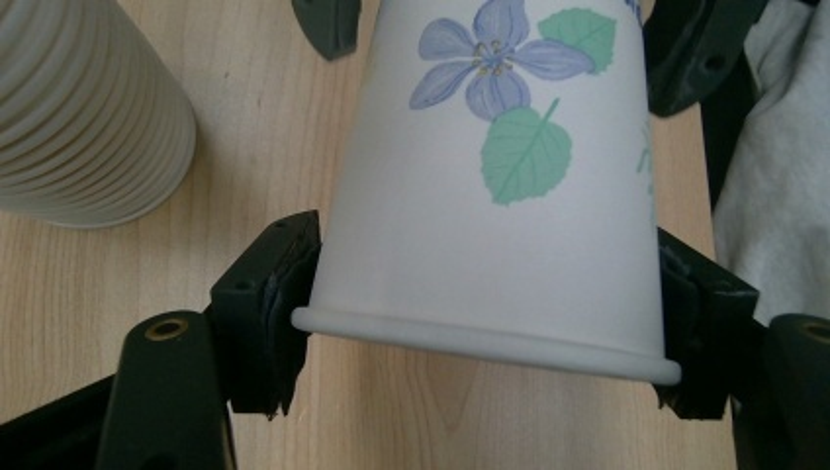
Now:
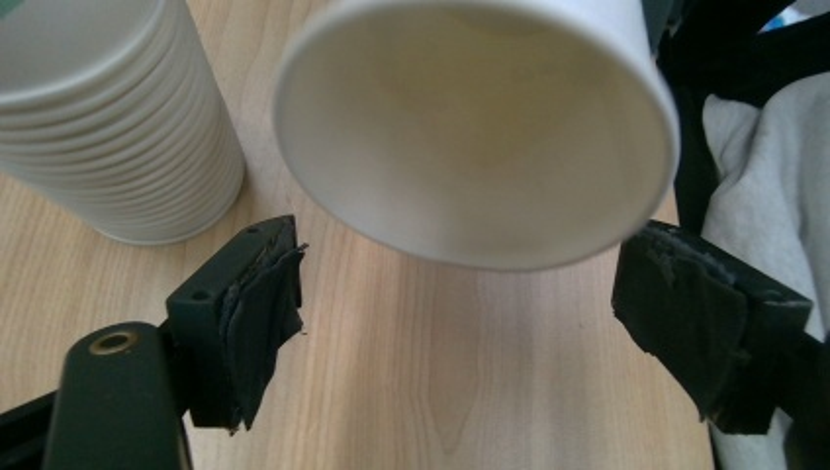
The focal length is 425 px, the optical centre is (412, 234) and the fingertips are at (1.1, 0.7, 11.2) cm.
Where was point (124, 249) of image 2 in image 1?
[67, 235]
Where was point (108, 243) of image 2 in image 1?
[48, 231]
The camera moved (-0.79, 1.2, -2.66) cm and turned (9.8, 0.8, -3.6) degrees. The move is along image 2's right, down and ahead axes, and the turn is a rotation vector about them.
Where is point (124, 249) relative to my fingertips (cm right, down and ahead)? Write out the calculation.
Same point in image 1: (67, 235)
Lens distortion: small
Corrected for the turn = (67, 235) rotated by (-9.8, -0.8, 3.6) degrees = (52, 286)
Parallax in x = 52 - 124 = -72 px
Pixels from centre = 52 - 412 = -360 px
Depth = (focal length * move right - pixels from centre * move ahead) / parallax = (425 * (-0.79) - (-360) * (-2.66)) / (-72) = (-335.75 - 957.6) / (-72) = -1293.35 / (-72) = 18.0 cm
Right of the camera: about -12.4 cm
Down from the camera: about 0.7 cm
From the fingertips = (right, down, depth) - fingertips = (-12.4, 0.7, 18.0) - (1.1, 0.7, 11.2) = (-13.5, 0.0, 6.8) cm
Would the fingertips close on that exact spot? no
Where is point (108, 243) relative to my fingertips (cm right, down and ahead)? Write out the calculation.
Same point in image 1: (48, 231)
Lens distortion: small
Corrected for the turn = (48, 231) rotated by (-9.8, -0.8, 3.6) degrees = (33, 281)
Parallax in x = 33 - 108 = -75 px
Pixels from centre = 33 - 412 = -379 px
Depth = (focal length * move right - pixels from centre * move ahead) / parallax = (425 * (-0.79) - (-379) * (-2.66)) / (-75) = (-335.75 - 1008.14) / (-75) = -1343.89 / (-75) = 17.9 cm
Right of the camera = (x - centre x) * depth / focal length = (108 - 412) * 17.9 / 425 = -12.8 cm
Down from the camera = (y - centre y) * depth / focal length = (243 - 234) * 17.9 / 425 = 0.4 cm
From the fingertips = (right, down, depth) - fingertips = (-12.8, 0.4, 17.9) - (1.1, 0.7, 11.2) = (-13.9, -0.3, 6.7) cm
Would the fingertips close on that exact spot? no
